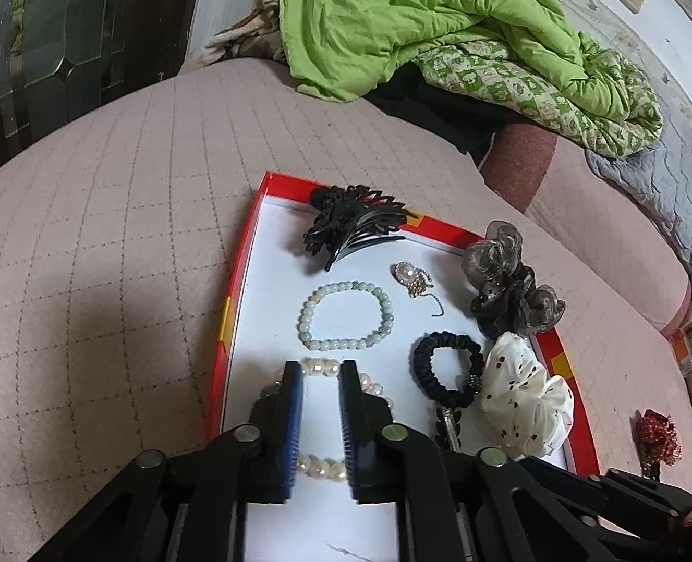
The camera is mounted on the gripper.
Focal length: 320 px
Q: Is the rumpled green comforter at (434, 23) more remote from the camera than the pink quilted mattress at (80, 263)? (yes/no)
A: yes
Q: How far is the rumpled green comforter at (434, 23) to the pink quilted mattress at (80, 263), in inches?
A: 23.5 in
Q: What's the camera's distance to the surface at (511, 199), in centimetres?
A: 53.9 cm
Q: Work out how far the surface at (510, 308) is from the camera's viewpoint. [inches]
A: 8.7 in
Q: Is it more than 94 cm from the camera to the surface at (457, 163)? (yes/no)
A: no
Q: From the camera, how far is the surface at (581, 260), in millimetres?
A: 556 mm
